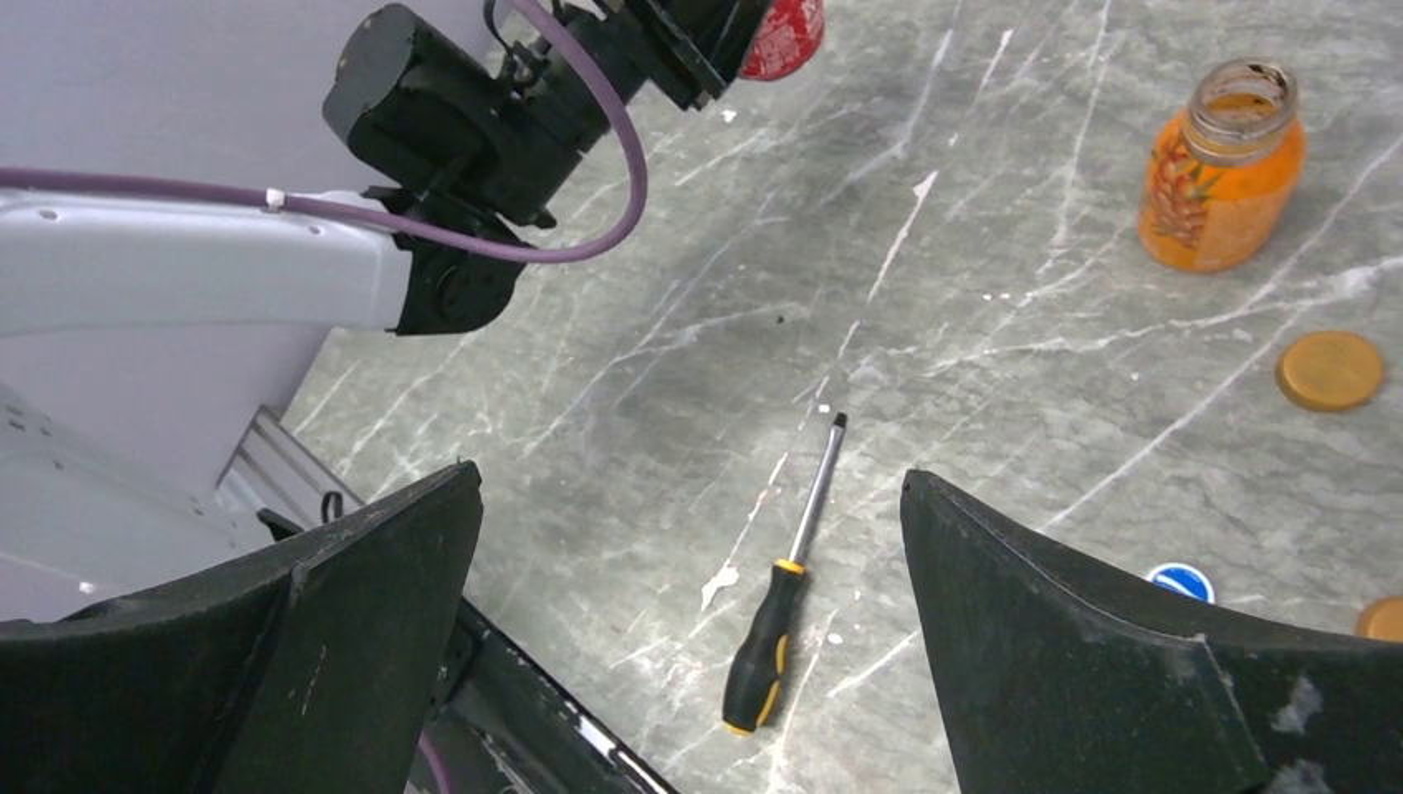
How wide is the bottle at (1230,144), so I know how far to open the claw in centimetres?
about 6.5 centimetres
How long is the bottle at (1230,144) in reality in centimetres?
about 11.1 centimetres
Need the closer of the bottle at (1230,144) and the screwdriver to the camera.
the bottle
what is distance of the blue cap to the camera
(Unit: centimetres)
about 34.8 centimetres
